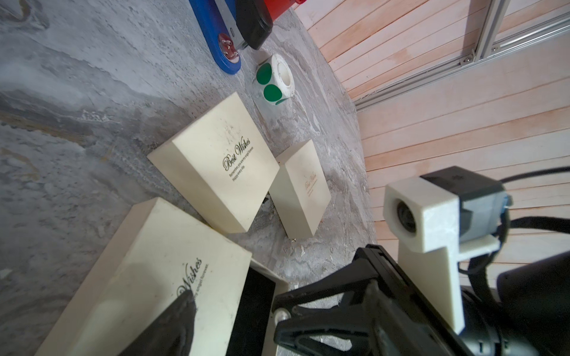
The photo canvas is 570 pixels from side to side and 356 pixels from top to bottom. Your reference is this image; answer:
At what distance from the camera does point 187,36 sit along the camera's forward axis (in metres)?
0.182

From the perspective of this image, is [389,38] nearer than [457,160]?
Yes

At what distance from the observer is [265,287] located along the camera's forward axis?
177mm

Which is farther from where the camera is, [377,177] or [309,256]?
[377,177]

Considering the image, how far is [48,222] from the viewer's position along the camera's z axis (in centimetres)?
9.6

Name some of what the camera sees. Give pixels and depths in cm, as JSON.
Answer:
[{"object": "small box", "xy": [304, 190], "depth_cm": 23.9}]

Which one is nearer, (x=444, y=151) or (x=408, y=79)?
(x=444, y=151)

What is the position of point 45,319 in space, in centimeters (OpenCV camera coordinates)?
(-10.7, 5.9, 9.0)

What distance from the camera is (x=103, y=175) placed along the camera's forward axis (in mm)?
116

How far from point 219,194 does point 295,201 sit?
0.353ft

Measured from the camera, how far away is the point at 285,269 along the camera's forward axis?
240 millimetres

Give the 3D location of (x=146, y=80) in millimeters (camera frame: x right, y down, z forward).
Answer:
(-97, -70, 146)

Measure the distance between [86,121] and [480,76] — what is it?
941mm

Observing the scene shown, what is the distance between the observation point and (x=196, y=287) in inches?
4.46

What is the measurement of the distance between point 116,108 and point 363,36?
0.621m

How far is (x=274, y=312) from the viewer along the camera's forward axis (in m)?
0.143

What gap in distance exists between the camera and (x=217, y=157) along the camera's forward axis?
0.141m

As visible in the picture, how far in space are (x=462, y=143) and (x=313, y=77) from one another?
0.564 meters
